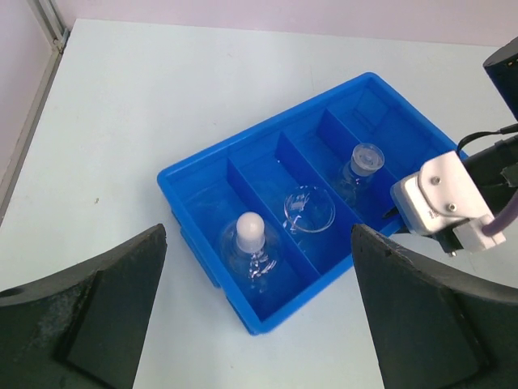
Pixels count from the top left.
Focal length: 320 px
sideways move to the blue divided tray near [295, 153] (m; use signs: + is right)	+0.048
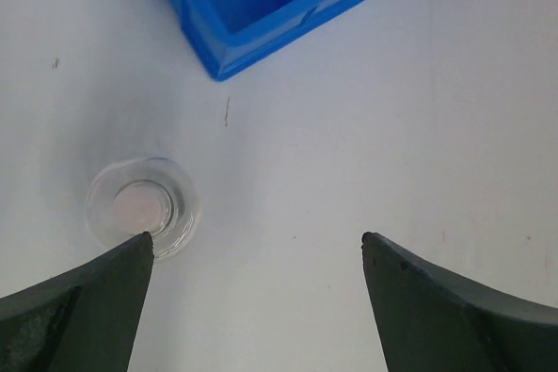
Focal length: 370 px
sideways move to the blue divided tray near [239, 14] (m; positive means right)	-0.015
